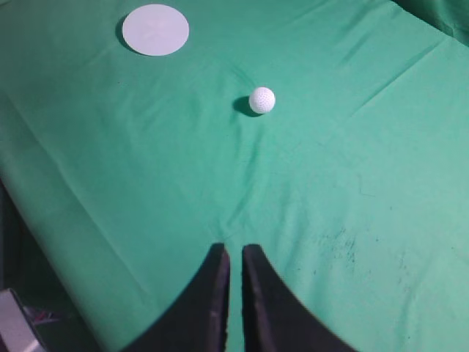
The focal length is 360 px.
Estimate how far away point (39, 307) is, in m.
0.446
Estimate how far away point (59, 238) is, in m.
0.460
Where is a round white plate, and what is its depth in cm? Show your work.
Pixel: (155, 28)
Endpoints: (122, 30), (188, 30)
Span in pixels = 188 - 122 = 66 px
Physical span ≈ 11.9 cm
Distance from the camera = focal length · physical span / span in pixels = 360 · 11.9 / 66 = 64.9 cm
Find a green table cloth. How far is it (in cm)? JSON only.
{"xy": [137, 160], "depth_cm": 52.5}
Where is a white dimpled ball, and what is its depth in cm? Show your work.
Pixel: (262, 97)
Endpoints: (248, 100), (275, 100)
Span in pixels = 275 - 248 = 27 px
Physical span ≈ 4.0 cm
Distance from the camera = focal length · physical span / span in pixels = 360 · 4.0 / 27 = 53.3 cm
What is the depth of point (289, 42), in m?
0.672
